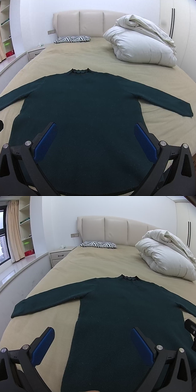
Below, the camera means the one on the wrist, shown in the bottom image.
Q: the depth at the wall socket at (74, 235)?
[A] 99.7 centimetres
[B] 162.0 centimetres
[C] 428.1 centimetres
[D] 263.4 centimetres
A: [B]
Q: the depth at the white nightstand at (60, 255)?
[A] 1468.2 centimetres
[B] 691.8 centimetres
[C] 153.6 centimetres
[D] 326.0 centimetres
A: [C]
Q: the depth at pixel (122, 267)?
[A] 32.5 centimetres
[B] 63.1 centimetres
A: [B]
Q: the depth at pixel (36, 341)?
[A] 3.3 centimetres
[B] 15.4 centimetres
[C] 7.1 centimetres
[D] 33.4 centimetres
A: [C]
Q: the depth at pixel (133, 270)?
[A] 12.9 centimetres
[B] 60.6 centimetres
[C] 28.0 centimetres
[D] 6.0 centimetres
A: [B]
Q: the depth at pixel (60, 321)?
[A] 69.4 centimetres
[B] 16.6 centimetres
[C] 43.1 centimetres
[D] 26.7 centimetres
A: [D]
